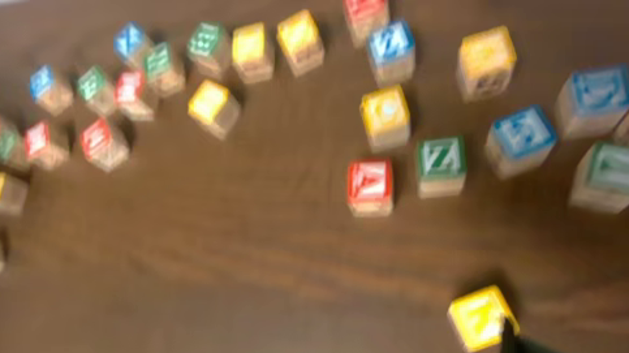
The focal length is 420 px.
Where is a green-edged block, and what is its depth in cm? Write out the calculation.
Location: (440, 164)
Edge pixels: (418, 157), (464, 157)
Size in pixels = 464 - 418 = 46 px
Real size ~ 3.0 cm
Depth = focal length * real size / size in pixels = 420 * 3.0 / 46 = 27.4 cm
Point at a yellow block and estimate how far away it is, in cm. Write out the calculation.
Location: (478, 311)
Edge pixels: (471, 293), (495, 344)
Size in pixels = sqrt((495 - 471)**2 + (344 - 293)**2) = 56 px
Real size ~ 3.2 cm
Depth = focal length * real size / size in pixels = 420 * 3.2 / 56 = 24.0 cm
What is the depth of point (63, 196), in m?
0.439
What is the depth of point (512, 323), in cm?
26.2
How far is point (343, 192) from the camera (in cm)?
34.0
